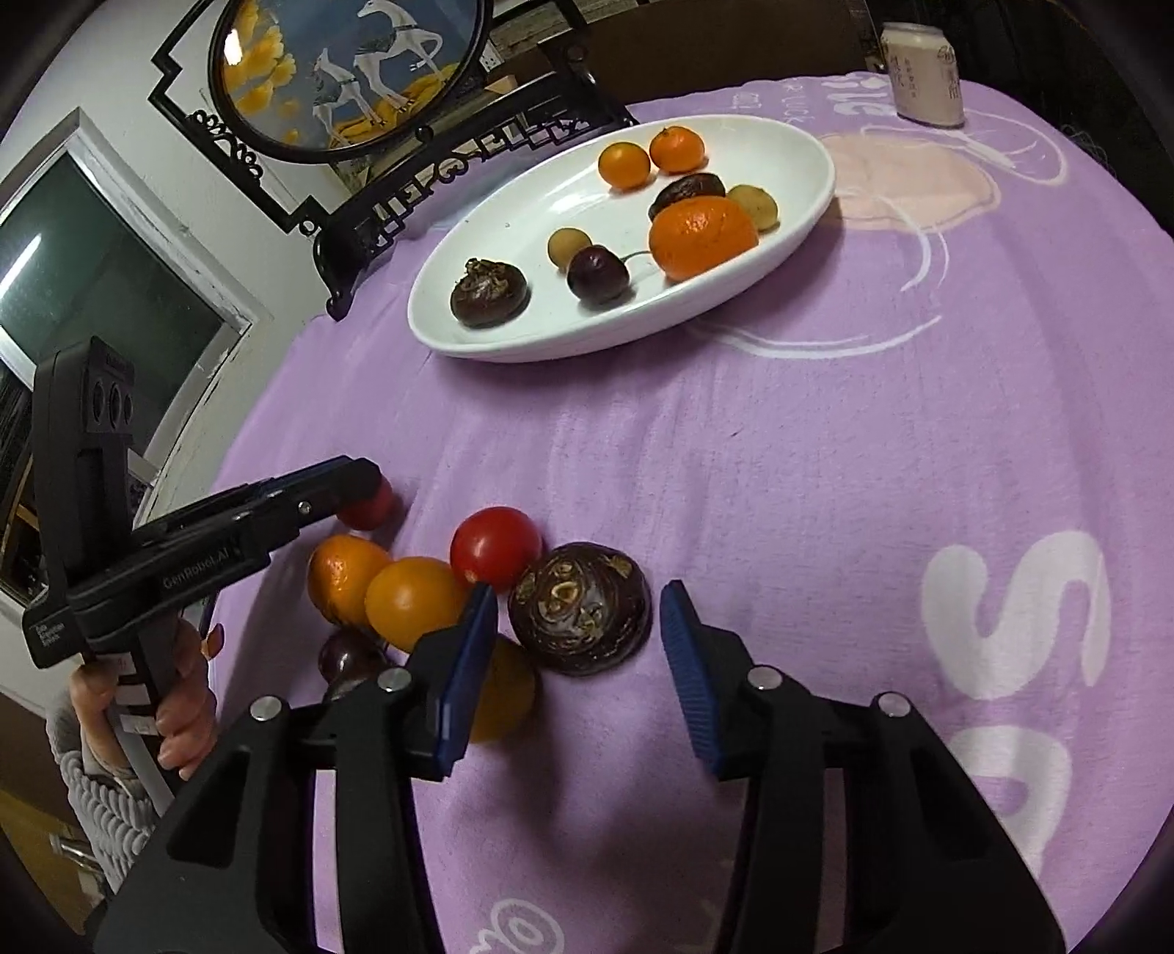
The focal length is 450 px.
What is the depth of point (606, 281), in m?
0.186
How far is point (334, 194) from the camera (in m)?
1.114
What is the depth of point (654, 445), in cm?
15.9
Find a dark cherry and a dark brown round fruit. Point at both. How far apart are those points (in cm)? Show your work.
Dark cherry: pixel (352, 657), depth ≈ 14.3 cm
Dark brown round fruit: pixel (578, 620), depth ≈ 11.7 cm
Offset in the image plane ≈ 8.9 cm
Depth offset = 14.3 − 11.7 = 2.6 cm
Total distance = √(offset in the image plane² + depth offset²) = √(8.9² + 2.6²) = 9.3 cm
